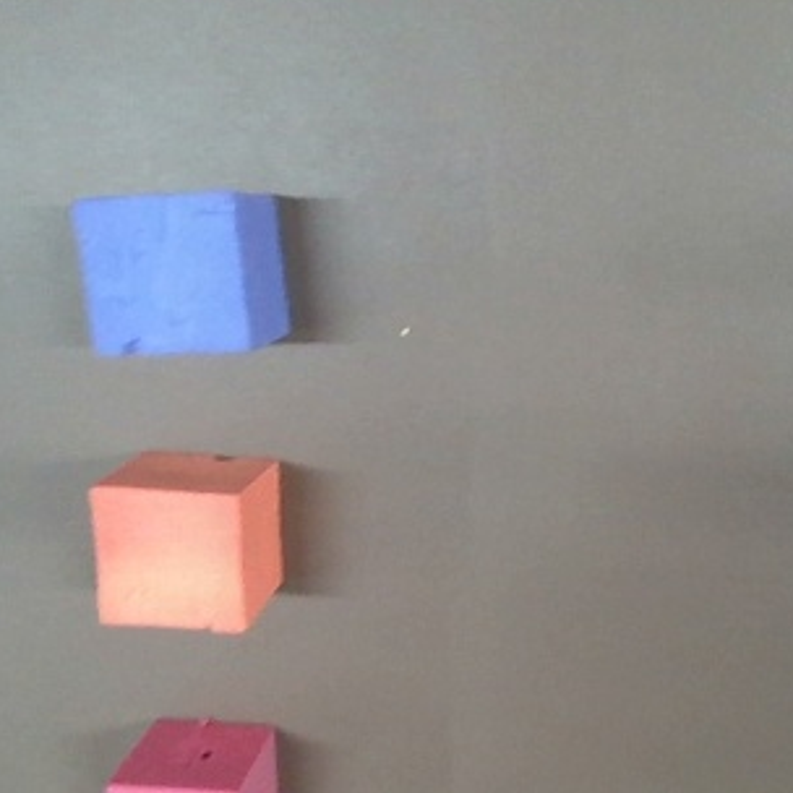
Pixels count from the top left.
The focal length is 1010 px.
Q: If the robot kept only the left half of the image, would the purple-blue cube near [183, 269] still be visible?
A. no
B. yes
A: B
Q: Which way, right or left, should the robot turn its wrist to bring the purple-blue cube near [183, 269] to the middle of the picture?
A. left
B. right
A: A
Q: Suppose the arm on whichever side of the frame is closer handles the orange block near [189, 554]. Is that the right-side arm?
A. no
B. yes
A: A
